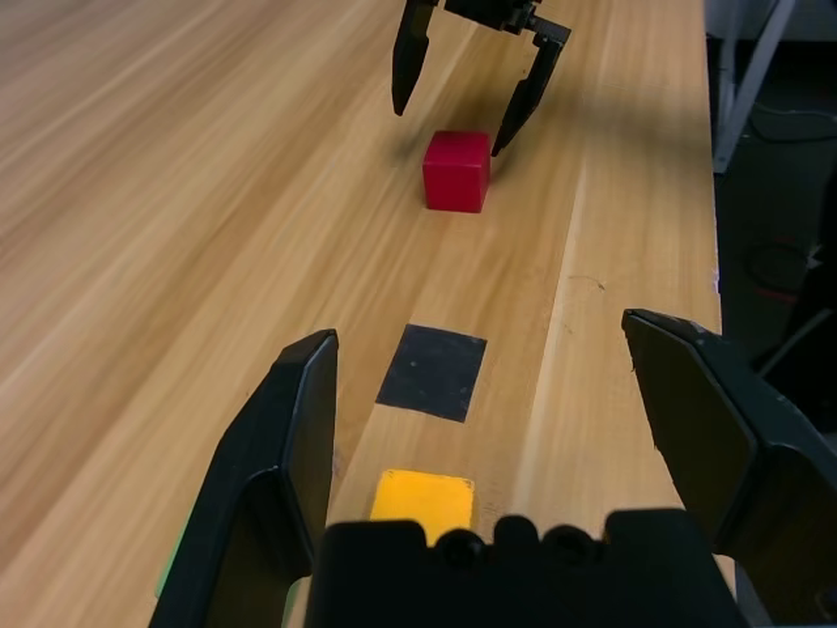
Operator: Tell me how wide the red block is.
Robot: 0.045 metres.
Operator: camera to the red block distance pls
Robot: 0.349 metres.
